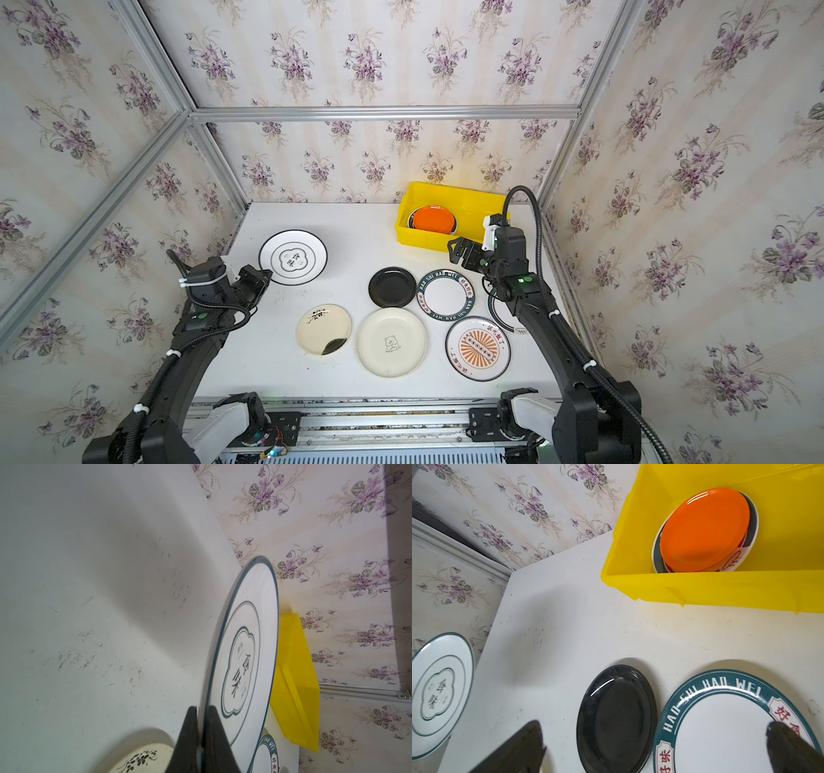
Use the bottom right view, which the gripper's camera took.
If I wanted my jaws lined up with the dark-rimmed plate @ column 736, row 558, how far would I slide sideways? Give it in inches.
4.8 in to the right.
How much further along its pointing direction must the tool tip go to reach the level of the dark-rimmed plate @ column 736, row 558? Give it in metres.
It's 0.256 m.
